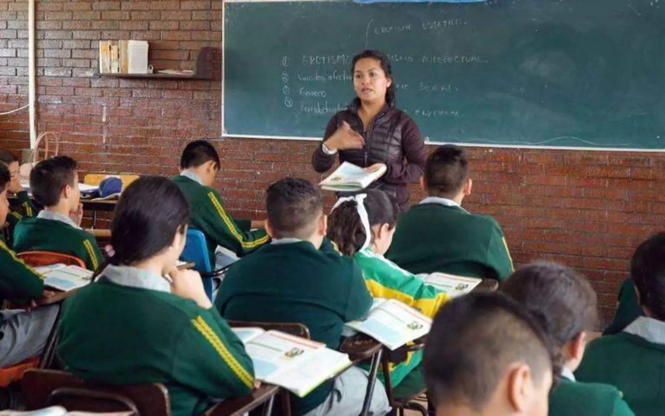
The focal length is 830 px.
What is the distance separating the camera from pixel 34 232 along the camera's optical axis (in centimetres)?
354

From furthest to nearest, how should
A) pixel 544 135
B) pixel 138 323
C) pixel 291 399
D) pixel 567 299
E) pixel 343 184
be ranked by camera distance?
pixel 544 135 > pixel 343 184 > pixel 291 399 > pixel 138 323 > pixel 567 299

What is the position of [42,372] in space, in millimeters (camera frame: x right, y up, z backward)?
(-647, -367, -1865)

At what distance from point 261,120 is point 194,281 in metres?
4.26

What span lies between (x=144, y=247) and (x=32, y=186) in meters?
1.94

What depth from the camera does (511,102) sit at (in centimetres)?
551

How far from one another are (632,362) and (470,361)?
3.03 ft

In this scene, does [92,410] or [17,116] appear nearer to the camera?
[92,410]

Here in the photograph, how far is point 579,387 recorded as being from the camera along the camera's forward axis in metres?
1.45

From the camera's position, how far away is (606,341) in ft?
6.29

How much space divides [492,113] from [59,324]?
4032 millimetres

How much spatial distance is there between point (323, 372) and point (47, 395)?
63 cm

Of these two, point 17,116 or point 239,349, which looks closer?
point 239,349

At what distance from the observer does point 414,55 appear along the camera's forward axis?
5727 millimetres

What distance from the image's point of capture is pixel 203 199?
4312 mm

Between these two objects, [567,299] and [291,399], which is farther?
[291,399]

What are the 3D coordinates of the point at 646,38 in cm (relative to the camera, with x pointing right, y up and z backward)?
(193, 104, -513)

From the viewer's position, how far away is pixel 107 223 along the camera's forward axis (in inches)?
272

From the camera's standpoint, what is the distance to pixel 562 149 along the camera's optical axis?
5426mm

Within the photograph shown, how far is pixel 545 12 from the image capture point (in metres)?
5.35

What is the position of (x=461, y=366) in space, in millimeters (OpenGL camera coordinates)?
(170, -209, -1103)

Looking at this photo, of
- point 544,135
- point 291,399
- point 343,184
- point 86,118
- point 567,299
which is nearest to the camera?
point 567,299

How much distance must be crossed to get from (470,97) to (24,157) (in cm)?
361
